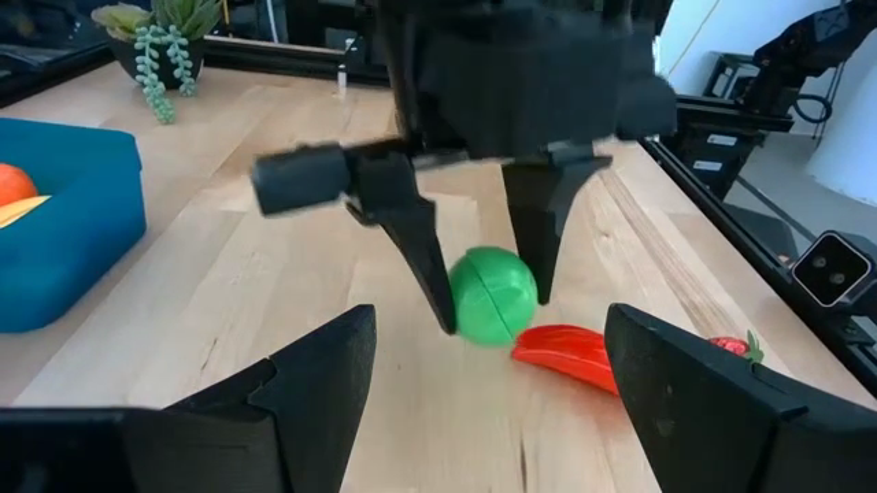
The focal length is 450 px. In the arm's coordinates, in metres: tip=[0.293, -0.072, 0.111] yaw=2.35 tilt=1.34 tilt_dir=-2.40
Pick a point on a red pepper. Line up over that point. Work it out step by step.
Red pepper: at (565, 348)
Going straight down, the gripper lands: below the image
Offset right in the image ≈ 0.072 m
Offset up in the image ≈ 0.094 m
Image right, in the arm's axes = (cos(yaw), sin(yaw)) = (cos(2.35), sin(2.35)) = (-0.703, 0.711)
Image up, in the arm's axes = (-sin(yaw), cos(yaw)) = (-0.711, -0.703)
Move = offset right × image right + offset up × image up = 0.072 × (-0.703, 0.711) + 0.094 × (-0.711, -0.703) = (-0.117, -0.015) m
New position = tip + move = (0.293, -0.072) + (-0.117, -0.015) = (0.176, -0.087) m
Distance to move = √((-0.117)² + (-0.015)²) = 0.118 m
Lined up before the move (within 0.02 m)? 0.118 ≥ 0.02, so no
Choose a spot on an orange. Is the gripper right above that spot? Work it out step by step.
Orange: at (17, 185)
Going straight down, the gripper lands: below the image
Offset right in the image ≈ -0.271 m
Offset up in the image ≈ 0.176 m
Image right, in the arm's axes = (cos(yaw), sin(yaw)) = (cos(2.35), sin(2.35)) = (-0.703, 0.711)
Image up, in the arm's axes = (-sin(yaw), cos(yaw)) = (-0.711, -0.703)
Move = offset right × image right + offset up × image up = -0.271 × (-0.703, 0.711) + 0.176 × (-0.711, -0.703) = (0.065, -0.316) m
New position = tip + move = (0.293, -0.072) + (0.065, -0.316) = (0.358, -0.388) m
Distance to move = √(0.065² + (-0.316)²) = 0.323 m
Lined up (within 0.02 m)? 0.323 ≥ 0.02, so no
